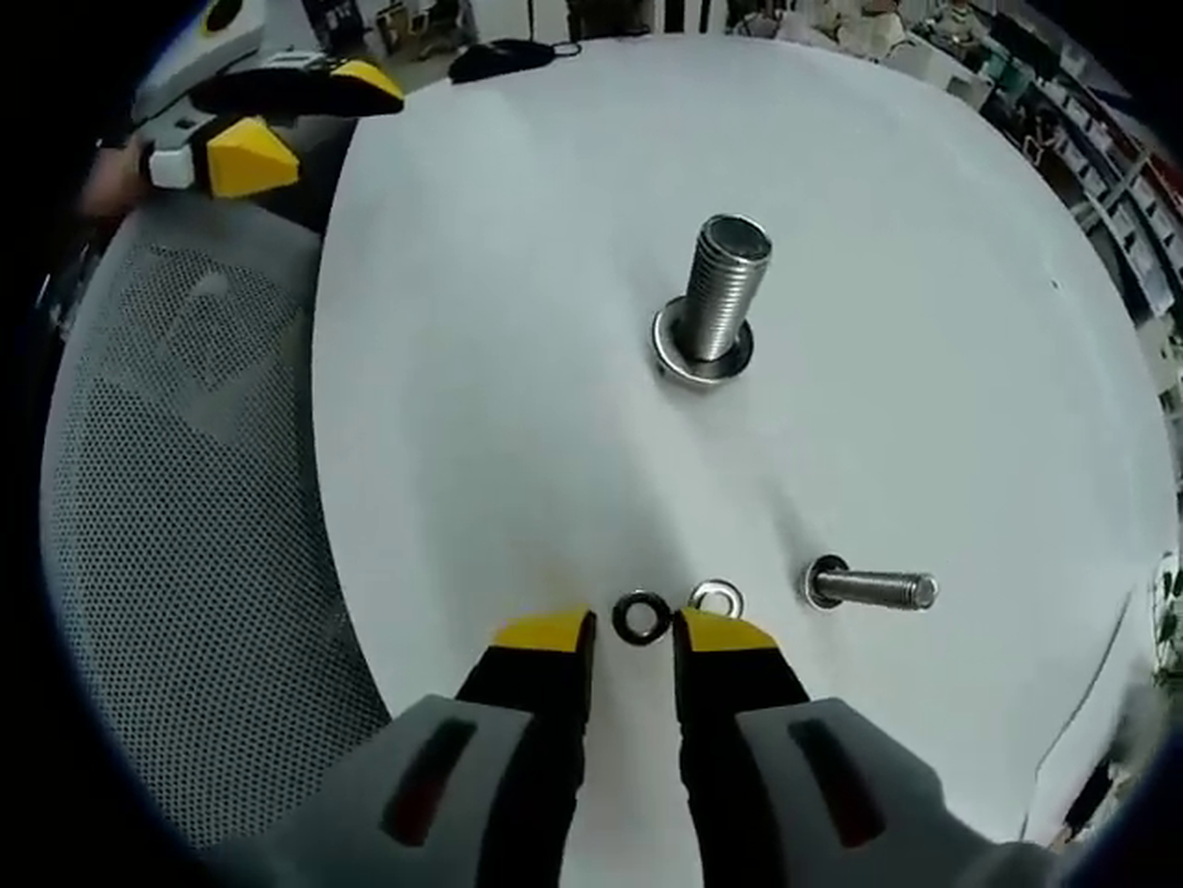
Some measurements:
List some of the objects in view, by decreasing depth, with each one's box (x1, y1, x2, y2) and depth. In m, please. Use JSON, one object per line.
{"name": "silver metal washer", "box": [652, 298, 754, 388], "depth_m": 0.133}
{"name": "silver metal washer", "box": [688, 579, 745, 618], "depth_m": 0.126}
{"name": "silver metal bolt", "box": [652, 215, 773, 387], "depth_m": 0.120}
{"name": "silver metal washer", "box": [802, 555, 848, 610], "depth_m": 0.118}
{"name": "silver metal bolt", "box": [802, 555, 939, 610], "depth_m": 0.110}

